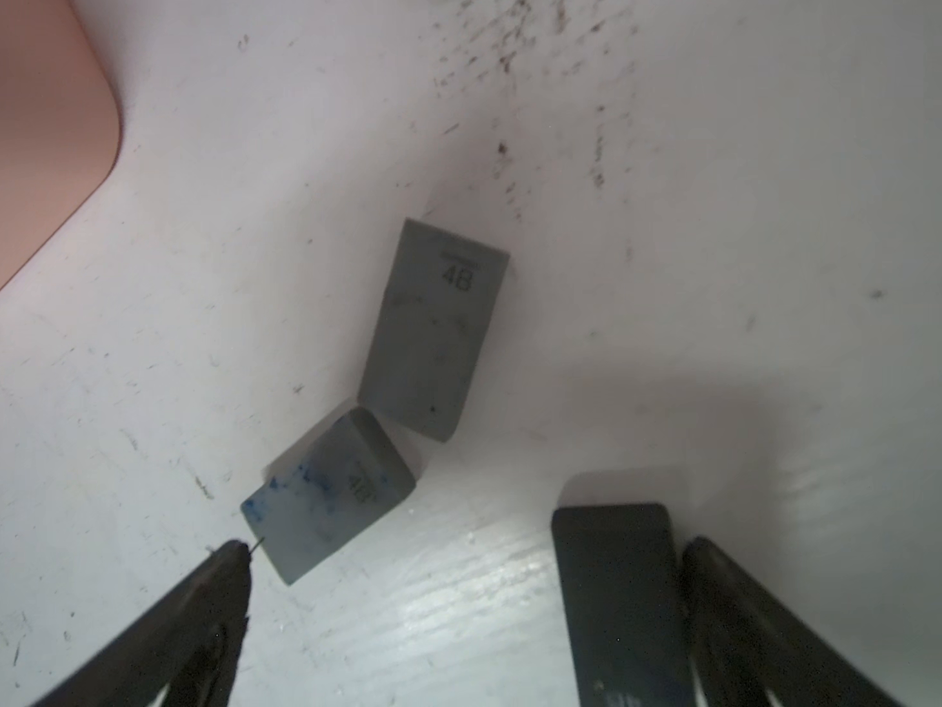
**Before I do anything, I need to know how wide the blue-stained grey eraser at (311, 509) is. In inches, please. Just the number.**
0.9

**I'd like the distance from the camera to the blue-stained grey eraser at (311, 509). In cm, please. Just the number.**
11.4

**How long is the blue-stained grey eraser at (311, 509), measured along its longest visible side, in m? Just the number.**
0.047

